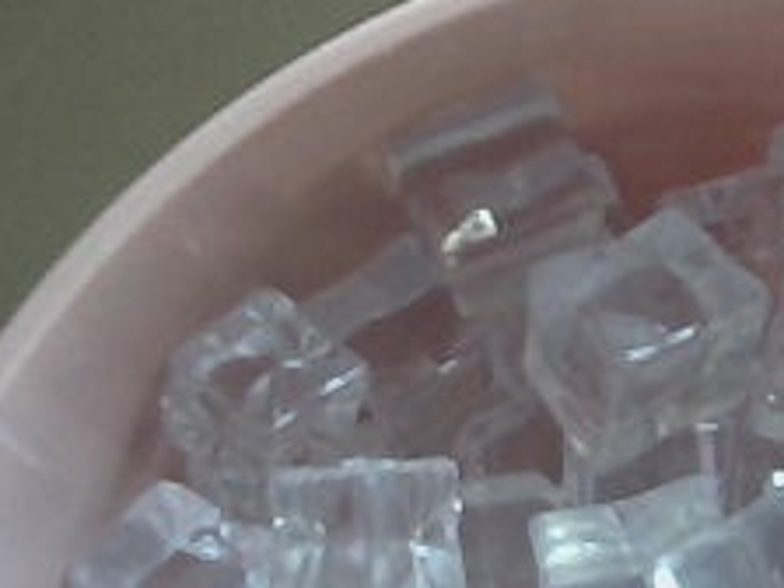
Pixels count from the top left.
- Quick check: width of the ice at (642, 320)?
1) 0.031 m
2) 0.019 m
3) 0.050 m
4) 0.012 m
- 1
